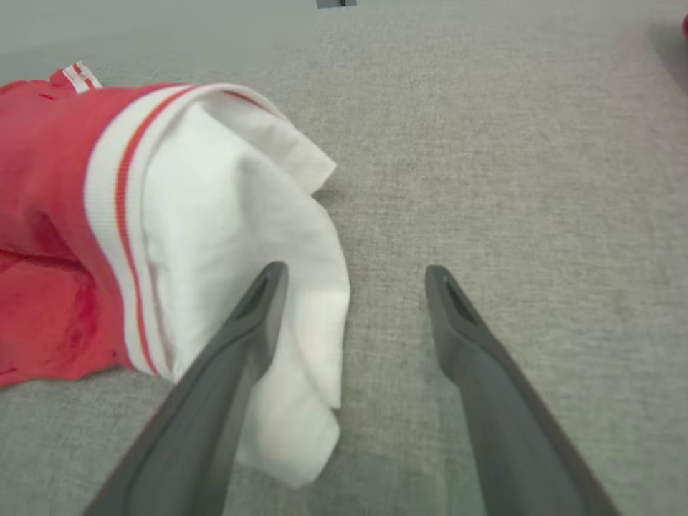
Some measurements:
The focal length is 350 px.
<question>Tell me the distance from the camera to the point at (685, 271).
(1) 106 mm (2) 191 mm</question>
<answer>(1)</answer>
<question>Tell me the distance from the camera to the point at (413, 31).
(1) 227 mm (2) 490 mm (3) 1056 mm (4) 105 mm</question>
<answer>(1)</answer>
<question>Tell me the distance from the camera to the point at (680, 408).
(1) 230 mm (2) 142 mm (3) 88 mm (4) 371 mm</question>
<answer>(3)</answer>
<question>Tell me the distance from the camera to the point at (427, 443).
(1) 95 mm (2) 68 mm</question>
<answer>(1)</answer>
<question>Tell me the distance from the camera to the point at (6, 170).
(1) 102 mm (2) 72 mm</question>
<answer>(1)</answer>
